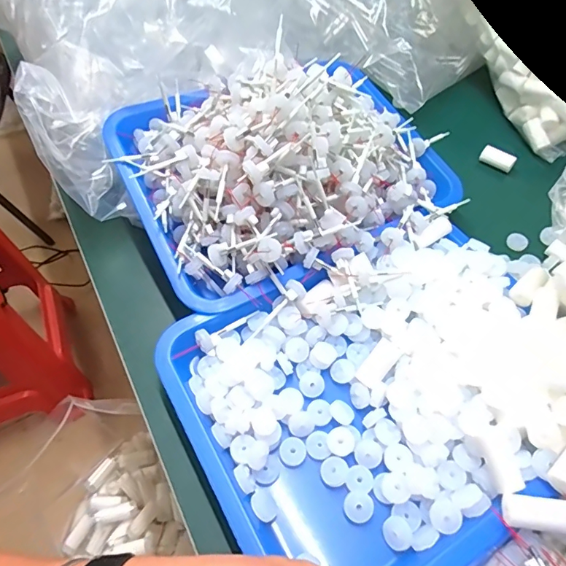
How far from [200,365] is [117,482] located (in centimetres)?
36.3

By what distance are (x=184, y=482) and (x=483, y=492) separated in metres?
0.21

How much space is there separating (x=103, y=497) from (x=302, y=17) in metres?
0.69

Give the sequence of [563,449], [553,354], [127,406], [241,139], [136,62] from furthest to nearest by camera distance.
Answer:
[127,406], [136,62], [241,139], [553,354], [563,449]

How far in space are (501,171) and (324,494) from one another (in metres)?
0.46

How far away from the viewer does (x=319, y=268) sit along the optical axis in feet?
1.37

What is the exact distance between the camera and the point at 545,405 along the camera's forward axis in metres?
0.33

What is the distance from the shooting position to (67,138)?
46.1 cm

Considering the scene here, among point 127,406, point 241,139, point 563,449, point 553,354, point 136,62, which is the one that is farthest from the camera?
point 127,406

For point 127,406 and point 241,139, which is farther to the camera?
point 127,406

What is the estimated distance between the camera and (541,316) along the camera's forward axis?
0.38 m

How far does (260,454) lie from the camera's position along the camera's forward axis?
0.33 m

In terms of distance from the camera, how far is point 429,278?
421mm

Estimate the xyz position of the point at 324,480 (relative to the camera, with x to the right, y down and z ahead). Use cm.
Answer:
(3.1, 14.8, 33.7)

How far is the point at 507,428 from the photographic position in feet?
1.09

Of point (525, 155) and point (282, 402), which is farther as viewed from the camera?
point (525, 155)

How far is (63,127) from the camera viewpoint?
0.46 meters

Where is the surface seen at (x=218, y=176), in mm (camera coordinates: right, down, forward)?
(-59, -97, 409)

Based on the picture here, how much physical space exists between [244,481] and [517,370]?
226mm

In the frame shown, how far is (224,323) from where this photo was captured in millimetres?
396

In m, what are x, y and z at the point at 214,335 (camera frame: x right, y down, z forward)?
(-0.059, 0.046, 0.386)

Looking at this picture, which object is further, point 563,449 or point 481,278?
point 481,278

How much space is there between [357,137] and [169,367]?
280 millimetres
